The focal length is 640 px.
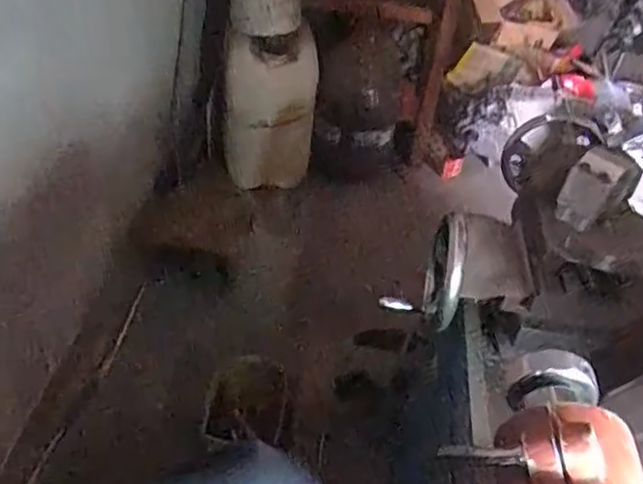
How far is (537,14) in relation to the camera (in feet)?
8.787

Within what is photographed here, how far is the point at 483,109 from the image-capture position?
2131 mm

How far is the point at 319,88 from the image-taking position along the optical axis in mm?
1944

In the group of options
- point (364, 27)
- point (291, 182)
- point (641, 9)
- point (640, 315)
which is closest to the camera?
point (640, 315)

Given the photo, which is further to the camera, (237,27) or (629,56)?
(629,56)

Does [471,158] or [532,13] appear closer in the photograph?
[471,158]

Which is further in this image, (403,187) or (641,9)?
(641,9)

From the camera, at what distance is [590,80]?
88.15 inches

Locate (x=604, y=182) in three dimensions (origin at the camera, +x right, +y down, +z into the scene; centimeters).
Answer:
(28.3, -5.9, 63.6)

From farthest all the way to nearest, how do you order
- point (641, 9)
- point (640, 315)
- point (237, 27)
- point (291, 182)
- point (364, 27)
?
1. point (641, 9)
2. point (291, 182)
3. point (364, 27)
4. point (237, 27)
5. point (640, 315)

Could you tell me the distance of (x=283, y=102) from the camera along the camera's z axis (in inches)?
75.04

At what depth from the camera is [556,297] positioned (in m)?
0.679

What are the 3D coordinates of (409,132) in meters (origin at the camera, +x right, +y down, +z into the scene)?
(0.288, -0.358, 2.075)

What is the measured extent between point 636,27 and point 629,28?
0.075ft

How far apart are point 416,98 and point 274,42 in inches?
21.04

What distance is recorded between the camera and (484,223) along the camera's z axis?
77.0cm

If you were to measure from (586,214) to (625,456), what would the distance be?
335mm

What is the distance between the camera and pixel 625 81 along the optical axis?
8.298 feet

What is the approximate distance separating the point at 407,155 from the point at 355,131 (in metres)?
0.203

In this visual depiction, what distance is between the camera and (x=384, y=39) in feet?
6.460

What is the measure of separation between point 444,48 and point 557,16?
86.0 centimetres

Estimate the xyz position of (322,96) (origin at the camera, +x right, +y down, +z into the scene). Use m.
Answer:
(0.004, -0.445, 1.949)

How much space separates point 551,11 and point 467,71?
62.5cm
